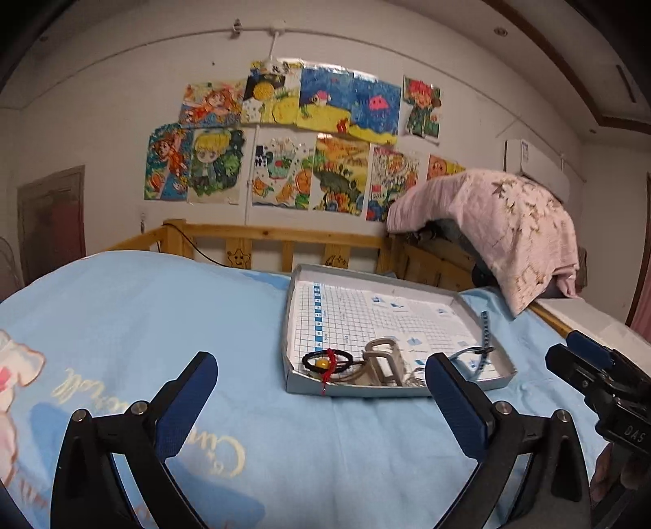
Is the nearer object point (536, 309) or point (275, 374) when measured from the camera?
point (275, 374)

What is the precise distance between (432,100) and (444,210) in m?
0.845

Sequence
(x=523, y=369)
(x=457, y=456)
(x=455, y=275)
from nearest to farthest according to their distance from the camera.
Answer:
1. (x=457, y=456)
2. (x=523, y=369)
3. (x=455, y=275)

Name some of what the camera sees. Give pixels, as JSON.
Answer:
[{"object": "black bracelet", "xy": [328, 360]}, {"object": "tray", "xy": [294, 309]}]

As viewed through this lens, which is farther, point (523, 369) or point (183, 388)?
point (523, 369)

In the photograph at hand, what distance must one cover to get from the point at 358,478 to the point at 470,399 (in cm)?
17.1

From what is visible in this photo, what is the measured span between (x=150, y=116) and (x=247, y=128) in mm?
531

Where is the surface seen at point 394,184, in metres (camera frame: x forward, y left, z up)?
(1.136, -0.358, 0.487)

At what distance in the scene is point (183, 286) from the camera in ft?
0.988

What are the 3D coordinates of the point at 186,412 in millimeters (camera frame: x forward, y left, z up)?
(74, 50, -48)

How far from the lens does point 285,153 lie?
3.298ft

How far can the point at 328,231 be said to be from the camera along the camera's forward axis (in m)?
1.158

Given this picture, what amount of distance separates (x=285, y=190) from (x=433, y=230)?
2.157ft

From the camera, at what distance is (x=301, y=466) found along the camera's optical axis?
178 mm

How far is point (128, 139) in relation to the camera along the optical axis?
2.655 feet

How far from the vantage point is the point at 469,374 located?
29.2 centimetres

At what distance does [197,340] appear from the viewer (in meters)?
0.256

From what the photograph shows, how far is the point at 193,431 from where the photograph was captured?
0.173 metres
